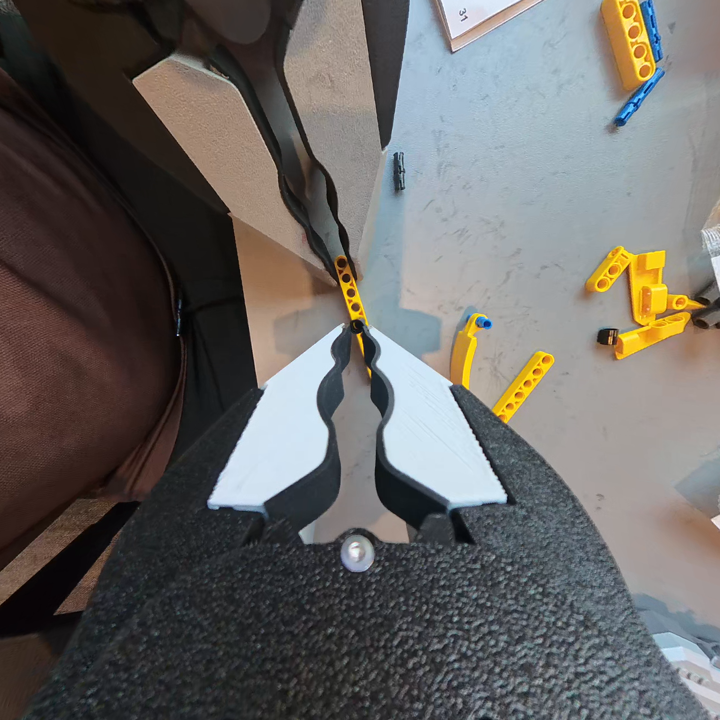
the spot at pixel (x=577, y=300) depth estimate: 16 cm.
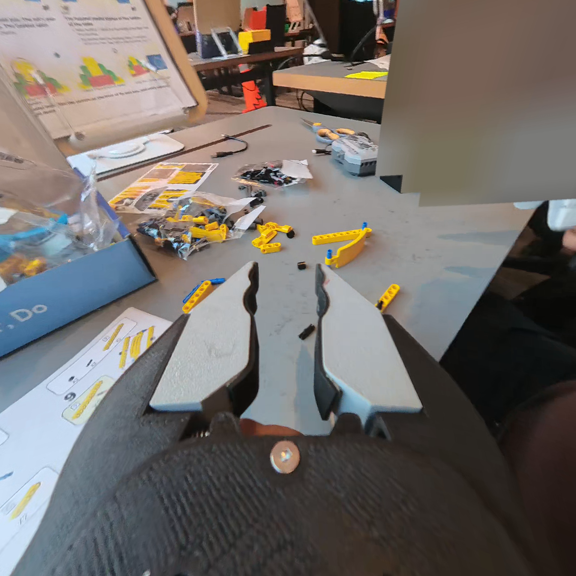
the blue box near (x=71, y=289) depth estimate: 21 cm.
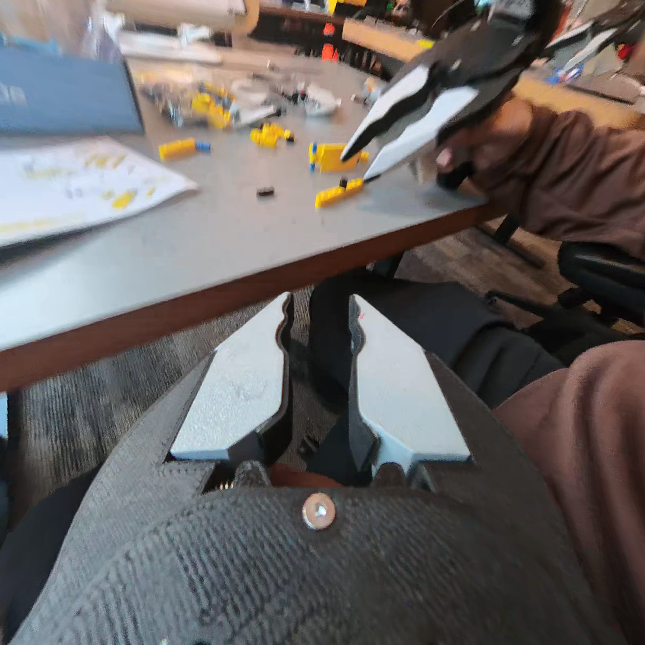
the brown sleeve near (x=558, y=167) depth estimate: 27 cm.
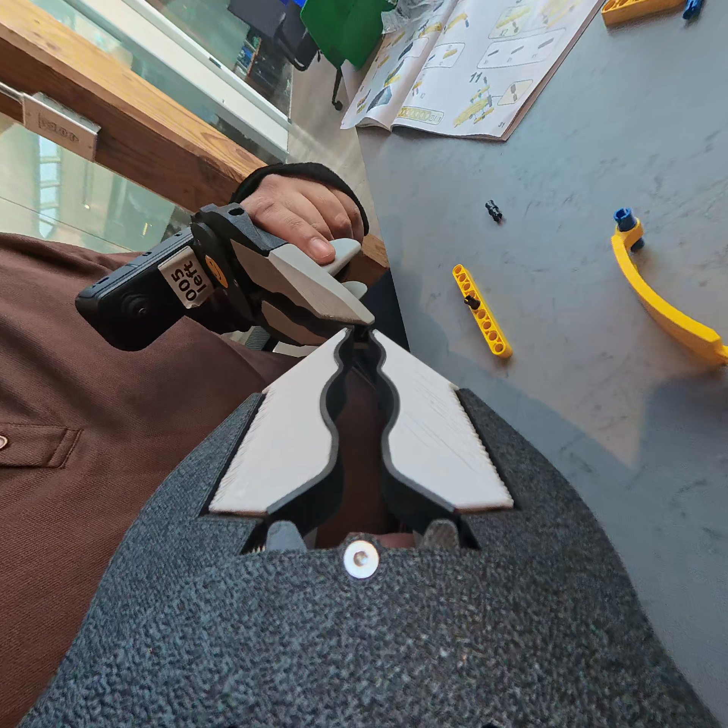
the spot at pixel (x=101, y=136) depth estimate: 71 cm.
